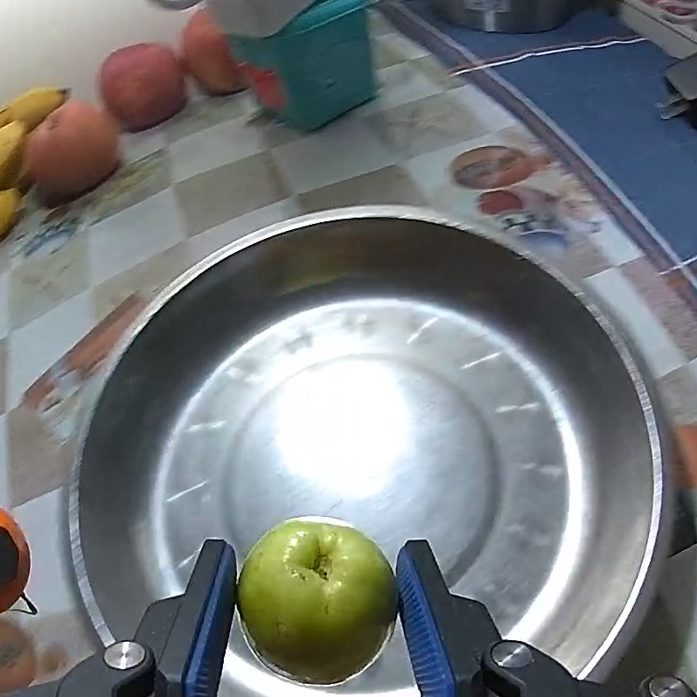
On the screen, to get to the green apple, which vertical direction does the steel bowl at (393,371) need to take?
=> Down.
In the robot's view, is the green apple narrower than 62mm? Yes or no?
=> Yes.
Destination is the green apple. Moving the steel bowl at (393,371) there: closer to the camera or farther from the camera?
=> Closer.
